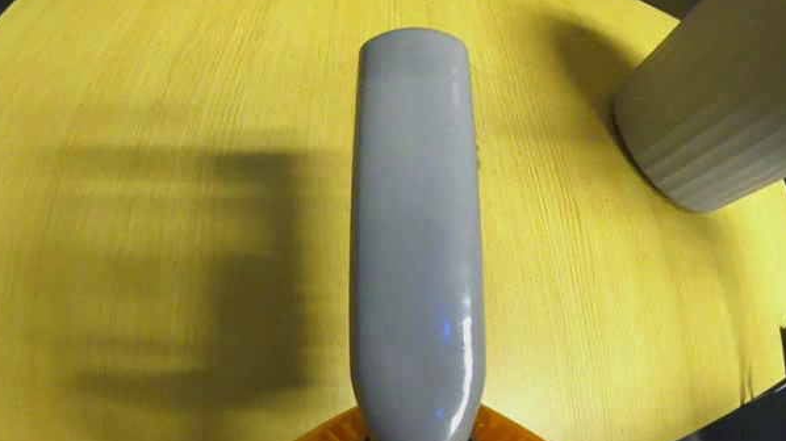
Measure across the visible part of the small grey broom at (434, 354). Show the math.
Actual span ≈ 3.2 cm
Opposite edges: (351, 354), (484, 354)
Span in the image = 484 − 351 = 133 px
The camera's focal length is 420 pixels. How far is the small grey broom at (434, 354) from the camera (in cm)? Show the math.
Depth = focal length × actual span / span in the image = 420 × 3.2 / 133 = 10.1 cm
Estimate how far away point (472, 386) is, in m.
0.093
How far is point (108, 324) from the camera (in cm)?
16.7
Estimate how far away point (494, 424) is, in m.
0.111
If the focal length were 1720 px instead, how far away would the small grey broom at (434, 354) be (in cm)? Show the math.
Depth = focal length × actual span / span in the image = 1720 × 3.2 / 133 = 41.4 cm
